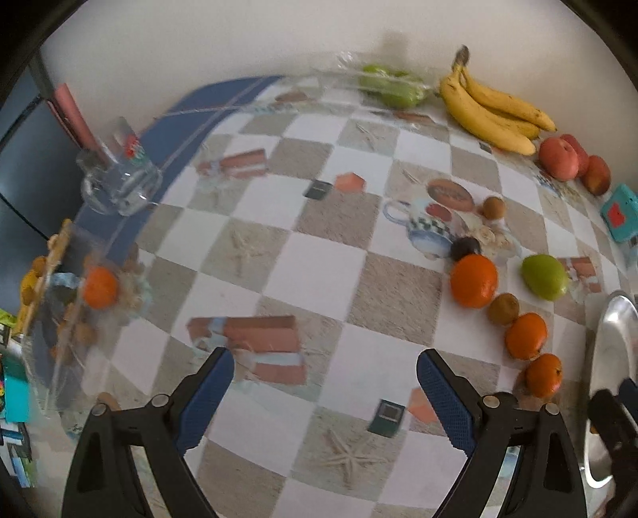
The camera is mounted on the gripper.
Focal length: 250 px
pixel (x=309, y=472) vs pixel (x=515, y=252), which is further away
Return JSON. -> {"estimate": "pixel (x=515, y=252)"}
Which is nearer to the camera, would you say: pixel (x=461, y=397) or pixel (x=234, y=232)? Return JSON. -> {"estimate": "pixel (x=461, y=397)"}
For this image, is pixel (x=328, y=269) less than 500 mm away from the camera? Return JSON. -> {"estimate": true}
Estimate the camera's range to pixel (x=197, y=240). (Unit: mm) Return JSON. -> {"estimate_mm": 213}
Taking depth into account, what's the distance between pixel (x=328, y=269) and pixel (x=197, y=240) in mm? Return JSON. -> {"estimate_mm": 131}
